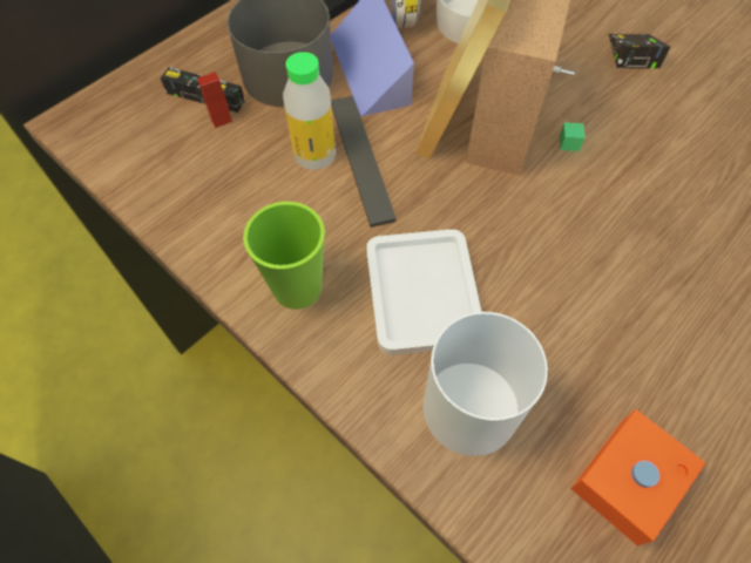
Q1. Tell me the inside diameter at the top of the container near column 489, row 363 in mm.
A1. Approx. 82 millimeters.

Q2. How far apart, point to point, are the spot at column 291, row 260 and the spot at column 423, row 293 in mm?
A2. Approx. 133 millimeters.

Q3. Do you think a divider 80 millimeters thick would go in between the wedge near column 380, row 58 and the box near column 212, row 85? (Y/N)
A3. Y.

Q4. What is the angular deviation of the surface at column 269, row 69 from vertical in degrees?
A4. Approx. 1°.

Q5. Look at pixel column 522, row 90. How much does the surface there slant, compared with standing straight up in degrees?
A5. Approx. 0°.

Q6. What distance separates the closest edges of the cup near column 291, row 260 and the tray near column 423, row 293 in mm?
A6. Approx. 47 millimeters.

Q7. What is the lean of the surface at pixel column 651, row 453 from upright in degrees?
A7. Approx. 90°.

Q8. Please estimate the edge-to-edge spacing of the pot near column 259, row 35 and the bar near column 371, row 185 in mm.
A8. Approx. 19 millimeters.

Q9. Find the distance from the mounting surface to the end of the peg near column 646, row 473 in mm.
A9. Approx. 7 millimeters.

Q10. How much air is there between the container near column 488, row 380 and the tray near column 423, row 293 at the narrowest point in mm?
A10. Approx. 16 millimeters.

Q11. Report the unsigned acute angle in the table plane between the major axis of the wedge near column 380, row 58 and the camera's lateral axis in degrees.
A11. Approx. 73°.

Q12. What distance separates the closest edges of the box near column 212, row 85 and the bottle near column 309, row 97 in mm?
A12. Approx. 87 millimeters.

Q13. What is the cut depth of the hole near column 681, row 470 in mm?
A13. Approx. 3 millimeters.

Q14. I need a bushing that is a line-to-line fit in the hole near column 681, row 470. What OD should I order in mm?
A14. Approx. 10 millimeters.

